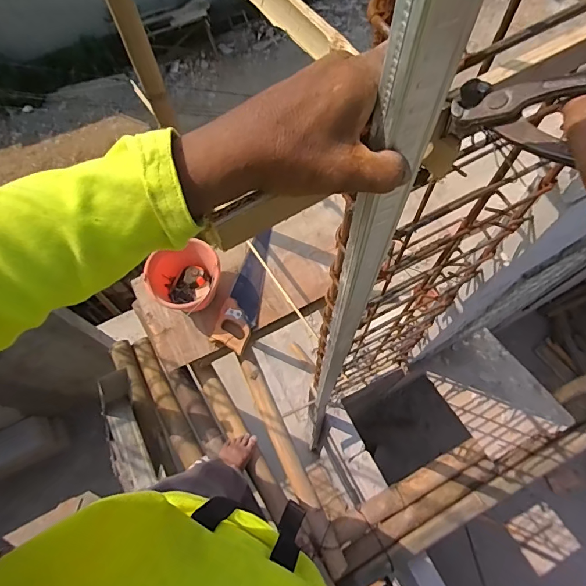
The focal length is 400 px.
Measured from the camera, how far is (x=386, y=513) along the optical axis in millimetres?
1314

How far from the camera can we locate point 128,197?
8.53 inches

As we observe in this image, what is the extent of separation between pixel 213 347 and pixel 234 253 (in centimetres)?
35.7

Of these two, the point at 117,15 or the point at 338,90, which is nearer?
the point at 338,90

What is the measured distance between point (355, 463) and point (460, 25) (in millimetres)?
1476

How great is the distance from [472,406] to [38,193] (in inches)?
60.73

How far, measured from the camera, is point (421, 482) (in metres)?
1.357

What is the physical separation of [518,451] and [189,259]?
1.317 meters

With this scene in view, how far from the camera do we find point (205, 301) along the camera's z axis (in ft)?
4.297

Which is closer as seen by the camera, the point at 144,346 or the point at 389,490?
the point at 389,490

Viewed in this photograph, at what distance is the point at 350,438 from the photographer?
4.789 ft

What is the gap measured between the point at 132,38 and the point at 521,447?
1655 millimetres

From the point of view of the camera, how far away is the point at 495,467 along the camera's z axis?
135.7cm

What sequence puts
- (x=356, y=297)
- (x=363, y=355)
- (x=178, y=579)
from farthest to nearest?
(x=363, y=355)
(x=356, y=297)
(x=178, y=579)

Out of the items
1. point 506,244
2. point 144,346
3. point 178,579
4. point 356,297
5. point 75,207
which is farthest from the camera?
point 144,346

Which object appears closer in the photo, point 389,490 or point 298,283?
point 389,490

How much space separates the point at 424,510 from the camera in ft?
4.333

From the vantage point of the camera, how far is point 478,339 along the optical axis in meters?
1.595

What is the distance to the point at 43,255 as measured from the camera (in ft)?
0.700

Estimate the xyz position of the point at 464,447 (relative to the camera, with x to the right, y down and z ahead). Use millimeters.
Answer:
(594, 535, 1394)

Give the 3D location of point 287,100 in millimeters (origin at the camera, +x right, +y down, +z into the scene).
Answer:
(-3, -104, 216)

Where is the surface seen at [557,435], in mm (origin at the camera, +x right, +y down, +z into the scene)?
(908, 488, 1381)

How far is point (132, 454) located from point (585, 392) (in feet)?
5.191
